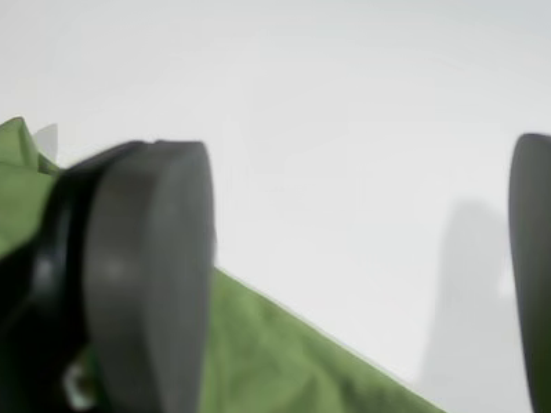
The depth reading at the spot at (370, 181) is 0.344 m.
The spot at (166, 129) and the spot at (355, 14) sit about 0.109 m from each other.
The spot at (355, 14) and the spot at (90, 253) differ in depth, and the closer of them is the spot at (90, 253).
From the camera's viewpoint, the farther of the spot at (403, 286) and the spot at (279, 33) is the spot at (279, 33).
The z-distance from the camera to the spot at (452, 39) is 0.359 m.
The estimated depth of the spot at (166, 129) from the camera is 0.374 m.
